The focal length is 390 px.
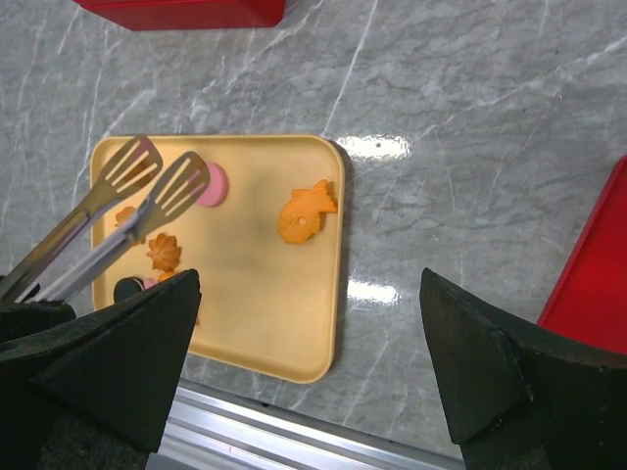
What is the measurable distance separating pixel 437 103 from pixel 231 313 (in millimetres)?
269

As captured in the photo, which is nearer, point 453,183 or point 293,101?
point 453,183

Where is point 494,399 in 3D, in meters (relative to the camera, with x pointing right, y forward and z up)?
(0.038, 0.084, -0.037)

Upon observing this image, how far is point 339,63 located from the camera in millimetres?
322

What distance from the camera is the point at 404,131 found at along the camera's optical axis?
0.30 m

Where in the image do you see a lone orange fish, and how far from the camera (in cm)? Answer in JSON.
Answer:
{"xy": [306, 216], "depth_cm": 32.6}

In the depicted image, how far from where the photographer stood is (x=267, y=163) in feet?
1.16

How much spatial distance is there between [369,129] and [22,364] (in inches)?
11.38

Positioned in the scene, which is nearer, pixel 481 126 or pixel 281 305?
pixel 481 126

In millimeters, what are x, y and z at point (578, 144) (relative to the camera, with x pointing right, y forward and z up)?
(176, 259, 60)

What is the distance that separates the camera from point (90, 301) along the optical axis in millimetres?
476

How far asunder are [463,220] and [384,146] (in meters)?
0.09

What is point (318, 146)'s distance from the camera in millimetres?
330

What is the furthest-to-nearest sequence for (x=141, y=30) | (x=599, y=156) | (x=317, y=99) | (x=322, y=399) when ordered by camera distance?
(x=141, y=30) → (x=322, y=399) → (x=317, y=99) → (x=599, y=156)

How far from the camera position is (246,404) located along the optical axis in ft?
1.28

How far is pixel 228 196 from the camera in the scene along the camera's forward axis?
374mm

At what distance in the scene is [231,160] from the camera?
369 millimetres

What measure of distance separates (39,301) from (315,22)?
30.7 cm
